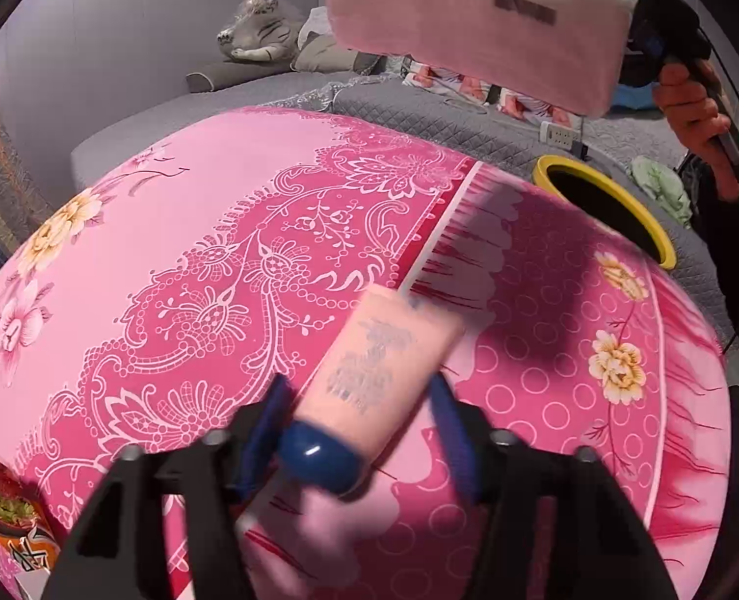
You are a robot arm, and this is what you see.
Q1. Distance from the yellow-rimmed bin at (558, 171) to the surface at (459, 357)?
A1. 18.1 inches

Q2. How far is the grey quilted couch at (410, 115) from me, looking through this camera?
A2. 34.3 inches

Q3. Which of the pink tube at (376, 355) and the power strip at (560, 137) is at the greater distance from the camera?
A3. the power strip

